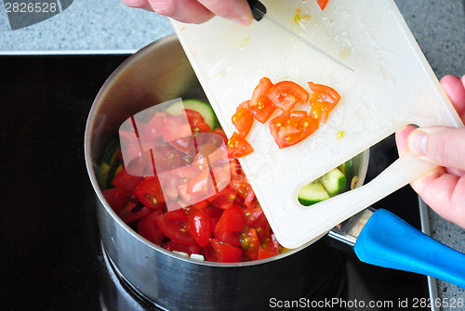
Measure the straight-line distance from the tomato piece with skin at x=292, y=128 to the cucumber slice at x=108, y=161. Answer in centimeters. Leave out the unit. 14.4
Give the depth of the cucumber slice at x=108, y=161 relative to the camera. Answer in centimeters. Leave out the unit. 44.5
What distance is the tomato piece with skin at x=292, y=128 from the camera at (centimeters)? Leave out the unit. 38.6
